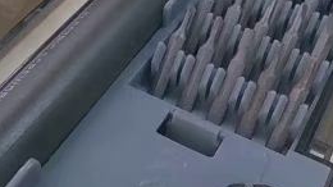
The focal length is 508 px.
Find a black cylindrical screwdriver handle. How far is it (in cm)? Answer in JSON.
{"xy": [74, 72], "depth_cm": 11.0}
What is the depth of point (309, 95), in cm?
12.1
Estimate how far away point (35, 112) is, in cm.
10.2
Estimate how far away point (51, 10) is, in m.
0.155
